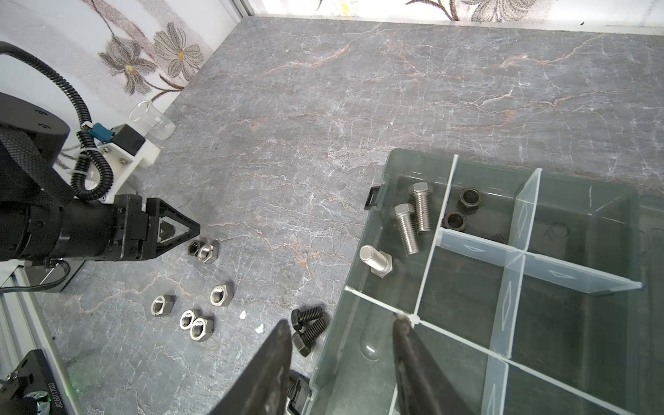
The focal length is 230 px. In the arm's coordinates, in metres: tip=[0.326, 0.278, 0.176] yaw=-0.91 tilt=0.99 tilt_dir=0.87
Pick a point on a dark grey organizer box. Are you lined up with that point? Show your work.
Dark grey organizer box: at (533, 344)
Where the gripper would land, going straight down: (388, 336)
Offset right in the picture ~ 0.120 m
Offset up in the picture ~ -0.006 m
Picture right, in the arm's axes = (cos(yaw), sin(yaw)) = (cos(-0.91), sin(-0.91)) = (0.614, -0.790)
Picture up, in the arm's axes = (-sin(yaw), cos(yaw)) = (0.790, 0.614)
Move = offset right * picture right + offset up * picture up = 0.120 * (0.614, -0.790) + (-0.006) * (0.790, 0.614) = (0.069, -0.098) m
New position = tip + move = (0.326, 0.278) + (0.069, -0.098) = (0.395, 0.180) m
Distance to move = sqrt(0.069**2 + (-0.098)**2) = 0.120 m
Lined up (within 0.02 m)? 0.120 >= 0.02, so no
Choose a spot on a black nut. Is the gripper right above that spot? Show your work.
Black nut: at (469, 202)
Where the gripper would land, going straight down: (388, 336)
Offset right in the picture ~ 0.099 m
Offset up in the picture ~ 0.119 m
Picture right, in the arm's axes = (cos(yaw), sin(yaw)) = (cos(-0.91), sin(-0.91)) = (0.614, -0.790)
Picture up, in the arm's axes = (-sin(yaw), cos(yaw)) = (0.790, 0.614)
Move = offset right * picture right + offset up * picture up = 0.099 * (0.614, -0.790) + 0.119 * (0.790, 0.614) = (0.155, -0.005) m
New position = tip + move = (0.326, 0.278) + (0.155, -0.005) = (0.481, 0.273) m
Distance to move = sqrt(0.155**2 + (-0.005)**2) = 0.155 m
Lined up (within 0.02 m)? 0.155 >= 0.02, so no
